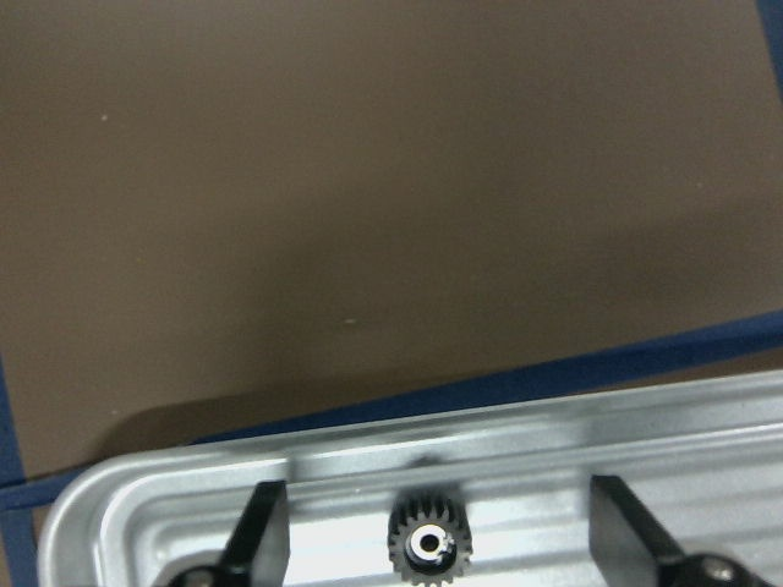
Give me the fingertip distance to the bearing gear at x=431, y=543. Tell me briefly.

approx 1.2 centimetres

